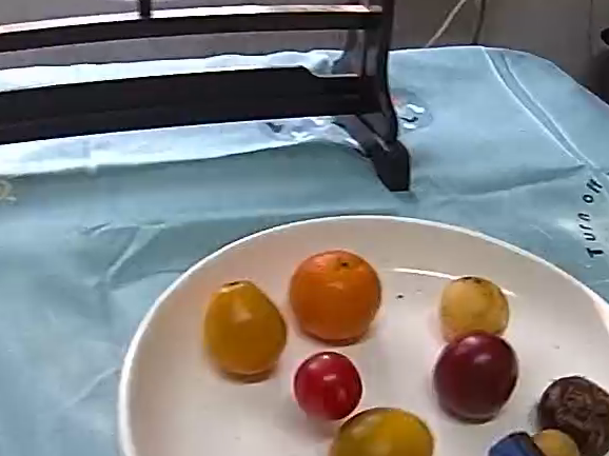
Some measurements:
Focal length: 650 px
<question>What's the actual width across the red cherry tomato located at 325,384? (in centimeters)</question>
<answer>3.0 centimeters</answer>
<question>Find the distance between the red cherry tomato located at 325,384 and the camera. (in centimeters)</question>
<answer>26.4 centimeters</answer>
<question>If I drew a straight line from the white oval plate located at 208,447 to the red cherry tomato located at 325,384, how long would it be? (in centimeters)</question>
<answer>5.6 centimeters</answer>
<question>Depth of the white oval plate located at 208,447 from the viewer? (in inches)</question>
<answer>10.5 inches</answer>
